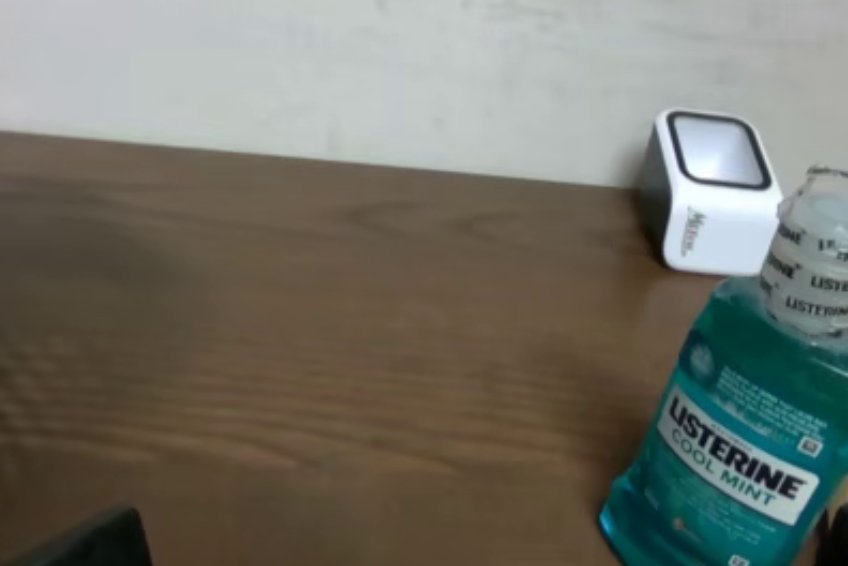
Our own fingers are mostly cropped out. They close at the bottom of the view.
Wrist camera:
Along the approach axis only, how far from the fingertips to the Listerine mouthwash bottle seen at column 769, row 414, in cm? 11.2 centimeters
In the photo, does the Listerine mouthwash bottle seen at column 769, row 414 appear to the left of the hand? no
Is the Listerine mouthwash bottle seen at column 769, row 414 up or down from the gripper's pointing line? down
